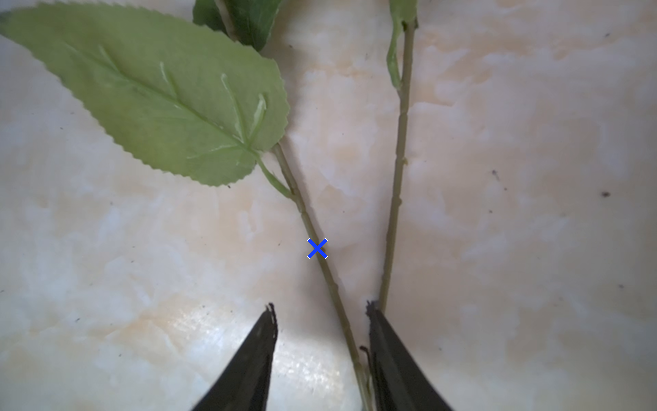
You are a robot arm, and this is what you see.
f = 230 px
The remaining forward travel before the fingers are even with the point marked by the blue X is 3 cm.
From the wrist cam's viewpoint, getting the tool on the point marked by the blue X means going up.
